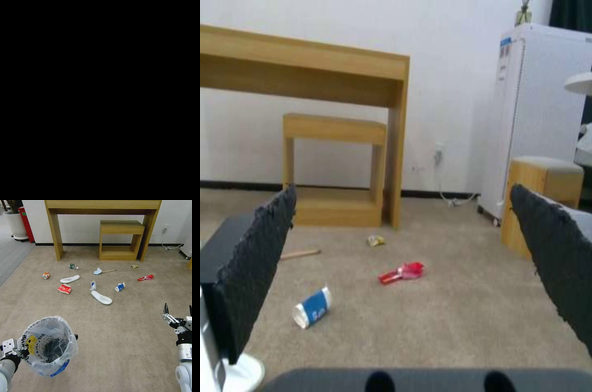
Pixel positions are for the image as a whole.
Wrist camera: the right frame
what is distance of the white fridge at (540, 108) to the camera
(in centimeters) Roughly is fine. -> 181 centimeters or so.
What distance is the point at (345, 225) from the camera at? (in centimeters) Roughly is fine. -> Roughly 160 centimeters.
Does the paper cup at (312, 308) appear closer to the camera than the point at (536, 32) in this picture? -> Yes
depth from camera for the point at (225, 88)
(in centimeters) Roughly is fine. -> Close to 159 centimeters.
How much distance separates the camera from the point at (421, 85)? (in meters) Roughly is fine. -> About 2.20 meters from the camera.
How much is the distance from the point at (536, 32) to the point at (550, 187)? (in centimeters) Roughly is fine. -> Somewhere around 79 centimeters.
